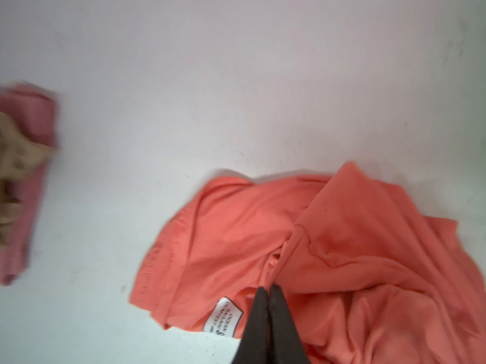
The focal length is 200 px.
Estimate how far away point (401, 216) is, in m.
0.190
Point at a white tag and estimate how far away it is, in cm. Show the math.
Pixel: (221, 322)
Edge pixels: (211, 313), (237, 323)
Size in pixels = √((237 − 211)² + (323 − 313)²) = 28 px
Physical size ≈ 3.0 cm
Depth = focal length × physical size / size in pixels = 200 × 3.0 / 28 = 21.4 cm
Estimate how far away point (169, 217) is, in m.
0.242
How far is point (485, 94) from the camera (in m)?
0.221
